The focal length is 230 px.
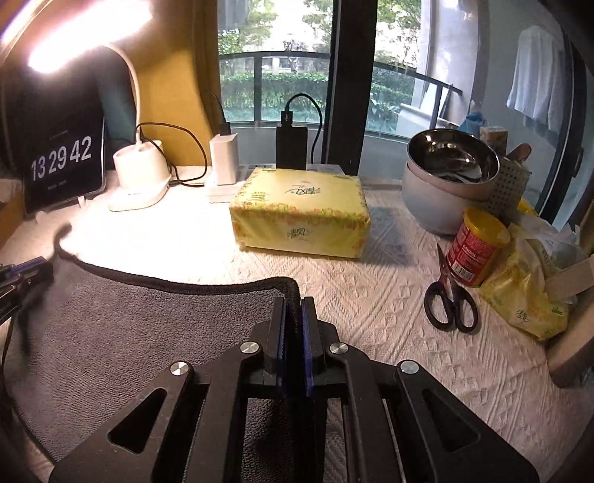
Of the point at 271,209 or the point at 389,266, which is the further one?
the point at 389,266

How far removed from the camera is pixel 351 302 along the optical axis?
174 mm

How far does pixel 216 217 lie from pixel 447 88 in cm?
224.5

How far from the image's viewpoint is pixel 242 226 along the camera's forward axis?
19.8 cm

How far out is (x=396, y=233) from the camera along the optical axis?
0.245 metres

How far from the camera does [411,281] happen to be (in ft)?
0.624

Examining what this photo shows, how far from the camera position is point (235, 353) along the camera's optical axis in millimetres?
72

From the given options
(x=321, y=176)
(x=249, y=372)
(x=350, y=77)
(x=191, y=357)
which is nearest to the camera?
(x=249, y=372)

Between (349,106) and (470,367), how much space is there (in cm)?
41.7

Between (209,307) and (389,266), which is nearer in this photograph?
(209,307)

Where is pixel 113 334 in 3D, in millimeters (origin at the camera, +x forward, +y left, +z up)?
(123, 138, -70)

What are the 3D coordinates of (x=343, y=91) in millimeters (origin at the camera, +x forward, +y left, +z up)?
(335, -88, 268)

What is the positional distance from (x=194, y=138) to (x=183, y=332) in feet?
0.877

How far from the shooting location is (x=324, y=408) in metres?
0.105

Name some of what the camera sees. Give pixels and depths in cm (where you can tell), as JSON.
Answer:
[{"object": "towel", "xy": [130, 334], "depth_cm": 12.8}, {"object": "yellow tissue pack", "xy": [300, 211], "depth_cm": 18.4}, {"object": "red can", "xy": [475, 246], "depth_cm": 16.2}, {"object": "yellow bag", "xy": [535, 297]}]

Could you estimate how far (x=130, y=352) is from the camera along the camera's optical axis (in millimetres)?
117

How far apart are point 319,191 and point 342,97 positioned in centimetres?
25.9

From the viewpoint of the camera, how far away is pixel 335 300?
0.175 meters
